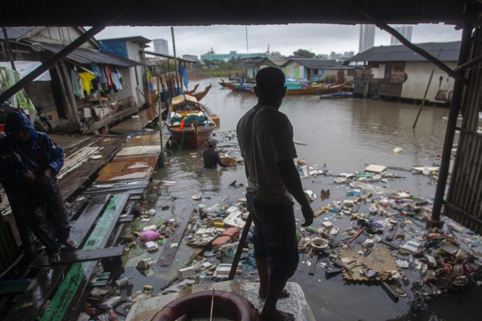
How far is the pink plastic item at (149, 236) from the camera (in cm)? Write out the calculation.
Edge pixels: (139, 237), (159, 234)
True size ≈ 36.8 cm
Size in the image = √((159 - 139)² + (237 - 234)²) = 20 px
Focal length ≈ 310 px
Distance from the camera = focal length × true size / size in the image = 310 × 36.8 / 20 = 570.4 cm
